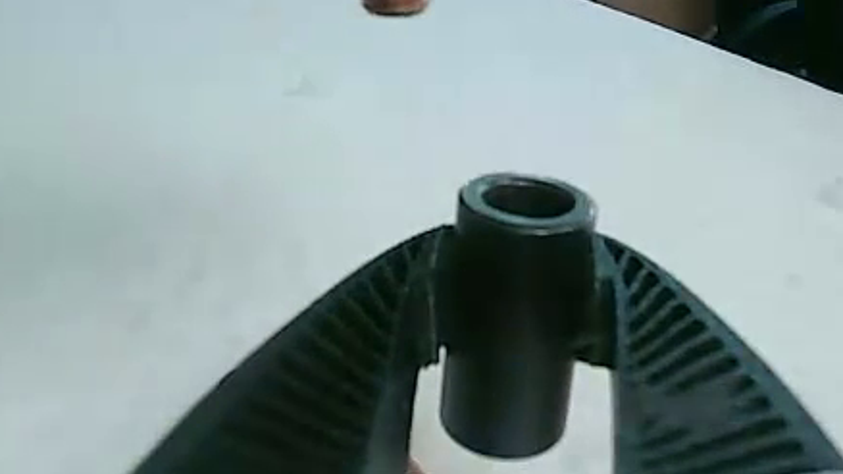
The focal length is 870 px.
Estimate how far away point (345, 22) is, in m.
0.505
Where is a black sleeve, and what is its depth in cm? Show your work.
Pixel: (512, 330)
Edges: (518, 176), (518, 457)
Span in pixels = 457 - 176 = 281 px
Physical span ≈ 4.2 cm
Distance from the camera = focal length × physical span / span in pixels = 870 × 4.2 / 281 = 13.0 cm
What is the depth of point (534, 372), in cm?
12.4
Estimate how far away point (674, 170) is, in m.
0.398
